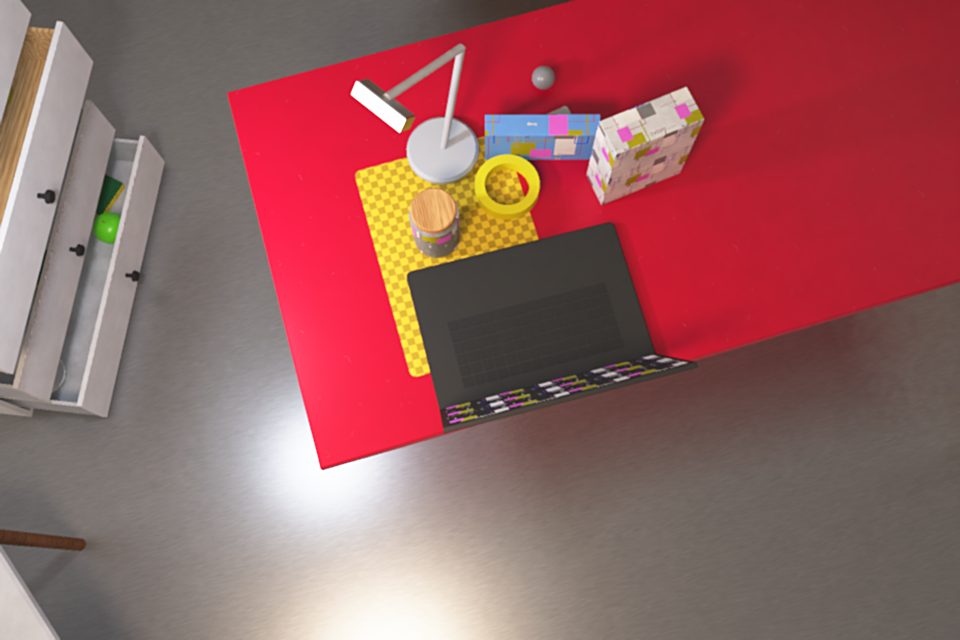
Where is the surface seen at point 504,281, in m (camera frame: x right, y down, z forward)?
(0.040, -0.063, 1.517)

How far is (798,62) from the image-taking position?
1.64 meters

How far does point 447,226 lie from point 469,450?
0.89m

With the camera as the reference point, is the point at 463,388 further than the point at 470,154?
No

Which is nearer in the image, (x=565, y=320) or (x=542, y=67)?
(x=565, y=320)

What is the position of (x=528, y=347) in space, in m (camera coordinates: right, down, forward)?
(0.077, 0.044, 1.486)

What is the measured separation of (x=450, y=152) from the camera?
1575mm

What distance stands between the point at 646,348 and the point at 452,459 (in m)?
0.83

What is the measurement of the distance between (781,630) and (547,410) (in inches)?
28.11

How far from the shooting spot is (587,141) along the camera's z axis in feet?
4.99

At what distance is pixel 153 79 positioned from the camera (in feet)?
8.12

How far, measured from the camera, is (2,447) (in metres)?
2.21

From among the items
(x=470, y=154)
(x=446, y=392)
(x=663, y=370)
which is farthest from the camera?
(x=470, y=154)

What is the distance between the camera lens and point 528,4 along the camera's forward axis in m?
2.52

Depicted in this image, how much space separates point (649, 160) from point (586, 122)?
125mm

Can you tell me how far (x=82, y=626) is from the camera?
209.6 cm

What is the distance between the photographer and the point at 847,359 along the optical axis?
2.25 metres
